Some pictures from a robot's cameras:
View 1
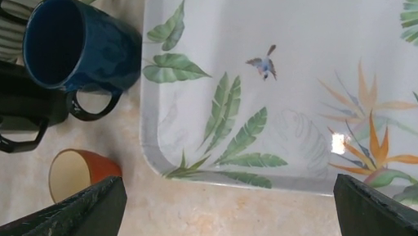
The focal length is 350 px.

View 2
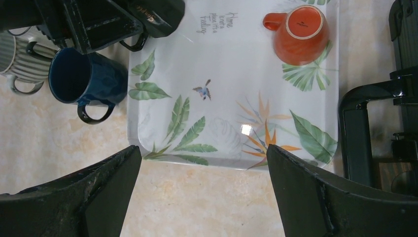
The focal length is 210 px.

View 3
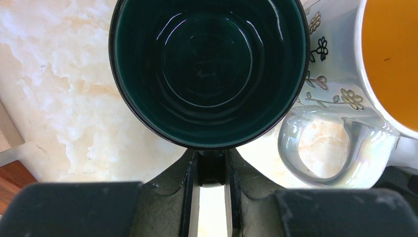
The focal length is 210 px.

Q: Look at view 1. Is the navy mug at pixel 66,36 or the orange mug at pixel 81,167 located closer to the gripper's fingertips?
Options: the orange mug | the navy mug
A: the orange mug
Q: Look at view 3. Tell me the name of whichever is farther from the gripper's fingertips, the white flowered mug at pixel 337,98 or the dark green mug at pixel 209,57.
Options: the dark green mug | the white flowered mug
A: the white flowered mug
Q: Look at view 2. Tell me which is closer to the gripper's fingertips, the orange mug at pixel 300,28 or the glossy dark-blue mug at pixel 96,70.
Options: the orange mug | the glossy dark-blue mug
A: the orange mug
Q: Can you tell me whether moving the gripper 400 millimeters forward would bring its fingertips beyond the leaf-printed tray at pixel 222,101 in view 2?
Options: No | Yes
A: Yes
